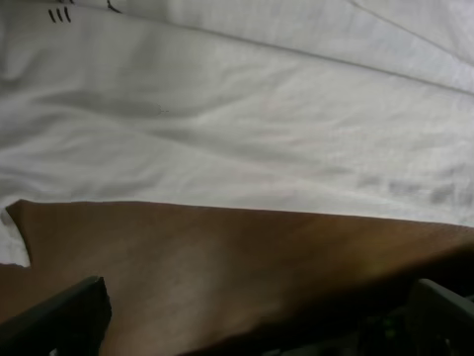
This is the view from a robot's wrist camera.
Need the vertical delta between the gripper's pointing axis and the white cloth @ (113, 107) in gripper coordinates. No need to be exact. up by 2 cm
Is the white cloth @ (113, 107) left or right of the gripper, and by how much? No need to be exact. left by 11 cm
What forward advance puts the fingertips level with the white cloth @ (113, 107)? No need to be exact. 16 cm
